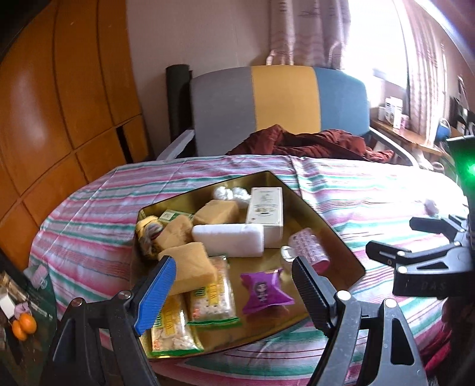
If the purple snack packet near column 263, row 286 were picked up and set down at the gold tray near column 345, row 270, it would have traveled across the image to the right.
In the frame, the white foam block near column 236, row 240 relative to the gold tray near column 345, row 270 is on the left.
